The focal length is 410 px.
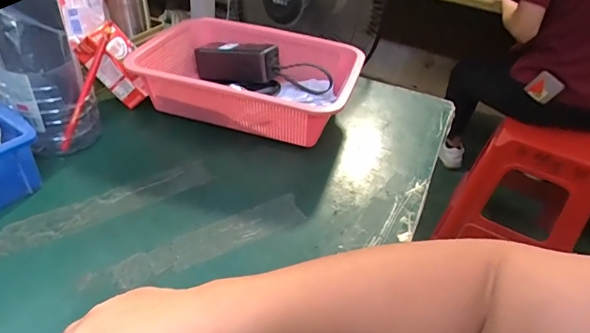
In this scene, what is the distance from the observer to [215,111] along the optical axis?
54.2 centimetres

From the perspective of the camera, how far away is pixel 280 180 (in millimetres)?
495

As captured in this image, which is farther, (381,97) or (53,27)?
(381,97)

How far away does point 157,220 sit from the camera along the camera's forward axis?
42.7 cm

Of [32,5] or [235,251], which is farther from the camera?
[32,5]

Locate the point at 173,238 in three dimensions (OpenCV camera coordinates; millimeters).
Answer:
(-122, 72, 413)

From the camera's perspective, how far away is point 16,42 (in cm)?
44.8

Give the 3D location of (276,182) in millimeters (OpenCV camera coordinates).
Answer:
(-23, 19, 493)

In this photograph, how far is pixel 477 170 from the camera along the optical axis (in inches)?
50.20

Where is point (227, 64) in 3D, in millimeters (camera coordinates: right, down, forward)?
(-100, -152, 608)

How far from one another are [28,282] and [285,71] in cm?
45.6

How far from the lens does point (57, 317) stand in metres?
0.34

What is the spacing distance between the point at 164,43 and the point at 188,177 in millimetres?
247

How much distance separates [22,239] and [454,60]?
1726 millimetres

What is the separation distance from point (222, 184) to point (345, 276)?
0.778 ft

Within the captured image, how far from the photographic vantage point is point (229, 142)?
0.54m

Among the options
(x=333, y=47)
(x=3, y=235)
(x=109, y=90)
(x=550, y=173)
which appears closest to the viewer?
(x=3, y=235)

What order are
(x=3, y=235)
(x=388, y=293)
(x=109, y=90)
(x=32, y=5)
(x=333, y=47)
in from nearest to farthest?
(x=388, y=293) < (x=3, y=235) < (x=32, y=5) < (x=109, y=90) < (x=333, y=47)

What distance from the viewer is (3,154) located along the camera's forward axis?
0.40 meters

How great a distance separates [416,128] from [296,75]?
212 mm

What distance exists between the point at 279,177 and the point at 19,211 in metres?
0.28

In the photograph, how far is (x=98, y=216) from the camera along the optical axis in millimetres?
426

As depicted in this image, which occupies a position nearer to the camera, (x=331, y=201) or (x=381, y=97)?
(x=331, y=201)
